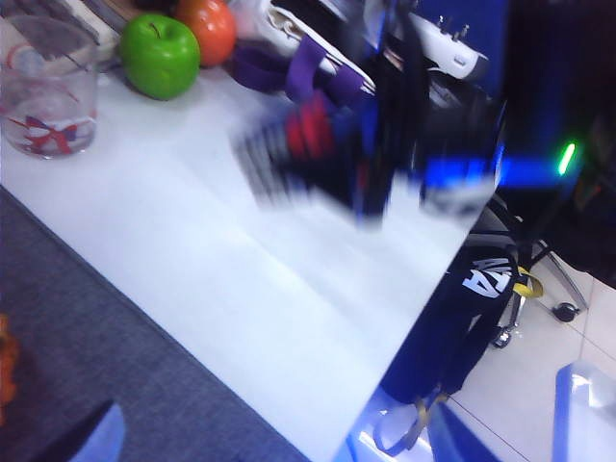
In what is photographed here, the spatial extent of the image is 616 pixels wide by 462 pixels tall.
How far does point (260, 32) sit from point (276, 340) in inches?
14.21

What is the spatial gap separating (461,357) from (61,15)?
1117 millimetres

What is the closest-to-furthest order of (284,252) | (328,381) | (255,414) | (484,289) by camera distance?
(255,414), (328,381), (284,252), (484,289)

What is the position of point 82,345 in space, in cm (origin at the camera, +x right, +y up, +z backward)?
(-15.3, -7.4, -28.8)

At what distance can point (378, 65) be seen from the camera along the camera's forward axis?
0.571 m

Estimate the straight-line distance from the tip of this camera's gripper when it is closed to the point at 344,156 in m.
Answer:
0.212

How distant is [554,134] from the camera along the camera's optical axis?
9.78 inches

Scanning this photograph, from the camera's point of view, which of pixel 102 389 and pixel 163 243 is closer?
pixel 102 389

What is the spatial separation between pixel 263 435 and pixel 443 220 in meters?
0.342

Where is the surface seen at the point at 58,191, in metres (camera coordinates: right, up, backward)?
(-0.218, 0.035, -0.371)

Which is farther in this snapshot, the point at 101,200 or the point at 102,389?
the point at 101,200

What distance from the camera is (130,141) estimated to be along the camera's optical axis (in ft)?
1.414

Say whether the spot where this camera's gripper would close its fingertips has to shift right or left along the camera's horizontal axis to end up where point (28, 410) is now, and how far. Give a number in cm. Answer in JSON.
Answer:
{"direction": "left", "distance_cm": 15.9}

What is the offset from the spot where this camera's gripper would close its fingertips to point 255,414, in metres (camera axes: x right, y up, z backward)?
(-0.033, -0.088, -0.207)

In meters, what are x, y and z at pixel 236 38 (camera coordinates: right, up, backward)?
(-0.097, 0.235, -0.533)

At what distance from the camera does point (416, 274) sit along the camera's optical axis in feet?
1.526

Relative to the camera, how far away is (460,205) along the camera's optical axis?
1.855 ft

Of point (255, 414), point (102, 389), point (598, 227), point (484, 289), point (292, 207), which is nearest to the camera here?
point (102, 389)

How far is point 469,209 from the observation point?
567 mm

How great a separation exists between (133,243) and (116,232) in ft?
0.053

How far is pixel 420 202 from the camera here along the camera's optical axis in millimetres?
540

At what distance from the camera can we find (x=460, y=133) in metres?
0.275

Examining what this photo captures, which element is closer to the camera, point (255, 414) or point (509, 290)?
point (255, 414)

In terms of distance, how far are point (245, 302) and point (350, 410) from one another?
122 millimetres

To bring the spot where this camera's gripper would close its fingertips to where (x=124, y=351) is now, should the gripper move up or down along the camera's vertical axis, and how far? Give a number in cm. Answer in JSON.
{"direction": "down", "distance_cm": 4.3}

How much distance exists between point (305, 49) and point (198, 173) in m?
0.196

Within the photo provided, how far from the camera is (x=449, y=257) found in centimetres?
49.9
